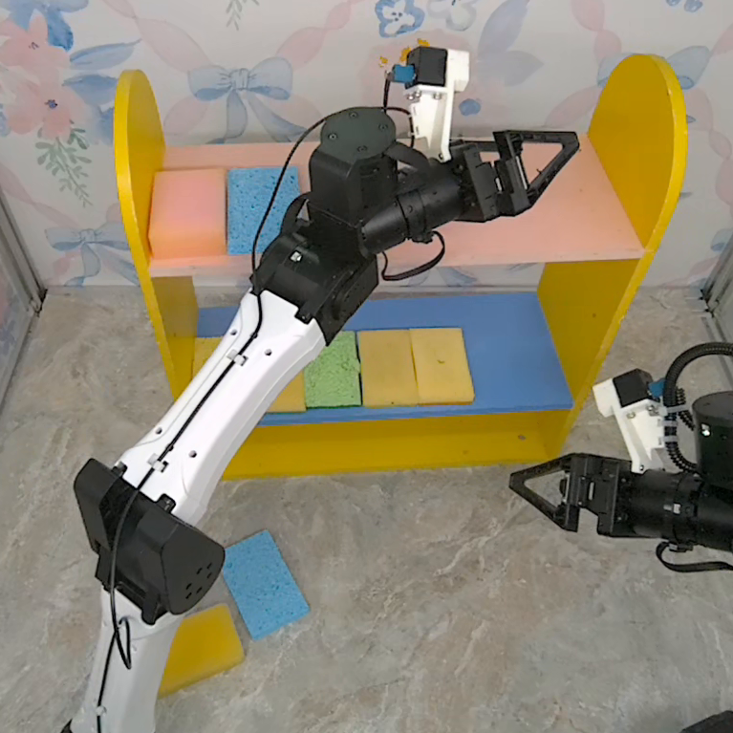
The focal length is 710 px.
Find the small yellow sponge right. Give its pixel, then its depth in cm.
(441, 369), 92.2 cm
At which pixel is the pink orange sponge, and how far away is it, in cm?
(191, 204), 70.5 cm
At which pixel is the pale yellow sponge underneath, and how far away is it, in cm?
(389, 374), 91.7 cm
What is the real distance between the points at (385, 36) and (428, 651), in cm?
77.8
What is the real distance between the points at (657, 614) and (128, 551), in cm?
67.4
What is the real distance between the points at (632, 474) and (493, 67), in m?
0.606
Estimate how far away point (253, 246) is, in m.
0.585
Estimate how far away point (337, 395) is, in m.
0.898
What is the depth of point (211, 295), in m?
1.225
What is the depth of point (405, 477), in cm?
101.0
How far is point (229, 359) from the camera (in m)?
0.536
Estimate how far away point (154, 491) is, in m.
0.503
